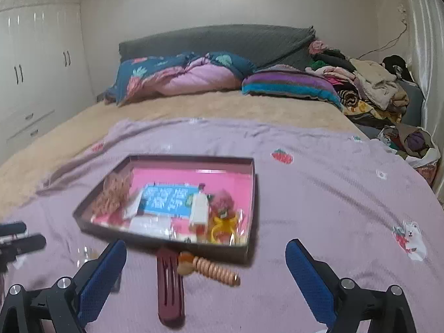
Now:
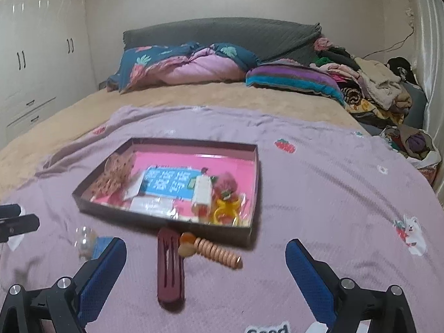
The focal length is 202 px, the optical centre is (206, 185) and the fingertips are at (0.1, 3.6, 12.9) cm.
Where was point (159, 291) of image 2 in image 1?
[160, 309]
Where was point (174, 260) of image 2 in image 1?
[174, 279]
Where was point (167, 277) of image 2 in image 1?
[167, 295]
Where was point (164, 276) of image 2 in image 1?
[164, 294]
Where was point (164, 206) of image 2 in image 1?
[162, 226]
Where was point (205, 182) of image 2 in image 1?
[202, 200]
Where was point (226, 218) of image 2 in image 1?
[223, 235]
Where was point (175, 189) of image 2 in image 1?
[173, 206]
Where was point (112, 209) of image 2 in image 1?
[112, 230]
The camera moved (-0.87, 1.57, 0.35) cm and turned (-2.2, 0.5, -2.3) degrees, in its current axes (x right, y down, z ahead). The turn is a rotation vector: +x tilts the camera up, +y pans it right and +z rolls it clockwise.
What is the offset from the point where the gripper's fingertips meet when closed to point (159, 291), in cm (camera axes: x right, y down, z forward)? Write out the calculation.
In image 1: (160, 309)
Lens distortion: too large to triangulate
Depth ≈ 19.7 cm
Right of the camera ≈ -5.1 cm
Down from the camera ≈ 11.8 cm
Offset = (right, down, depth) − fingertips = (-5.1, 11.8, 19.7) − (0.1, 3.6, 12.9) = (-5.2, 8.2, 6.8) cm
Would closing now pinch that exact spot? no
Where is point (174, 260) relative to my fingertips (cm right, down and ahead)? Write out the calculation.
In image 1: (174, 279)
Lens distortion: small
Without the rotation = (174, 279) rotated by (2.2, -0.5, 2.3) degrees = (169, 268)
Parallax in y = 268 − 260 = 8 px, too small to triangulate
Depth ≈ 23.8 cm
Right of the camera ≈ -3.9 cm
Down from the camera ≈ 9.4 cm
Offset = (right, down, depth) − fingertips = (-3.9, 9.4, 23.8) − (0.1, 3.6, 12.9) = (-4.0, 5.8, 10.9) cm
Would closing now pinch that exact spot? no
